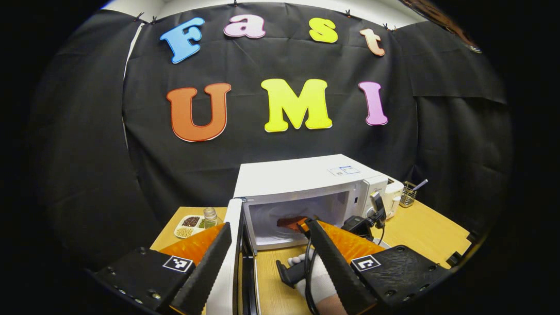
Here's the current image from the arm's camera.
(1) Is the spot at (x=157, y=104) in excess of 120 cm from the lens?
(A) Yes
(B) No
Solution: B
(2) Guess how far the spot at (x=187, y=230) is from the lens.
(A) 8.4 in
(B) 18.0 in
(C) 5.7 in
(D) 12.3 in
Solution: B
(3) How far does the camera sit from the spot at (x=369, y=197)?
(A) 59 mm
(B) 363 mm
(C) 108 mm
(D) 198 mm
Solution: B
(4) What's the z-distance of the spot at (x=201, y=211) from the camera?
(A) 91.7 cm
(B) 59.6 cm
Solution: B
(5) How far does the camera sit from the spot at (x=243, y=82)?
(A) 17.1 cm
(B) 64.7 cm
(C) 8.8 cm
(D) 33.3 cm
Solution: B
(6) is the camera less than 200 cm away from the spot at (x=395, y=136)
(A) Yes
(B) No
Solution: A
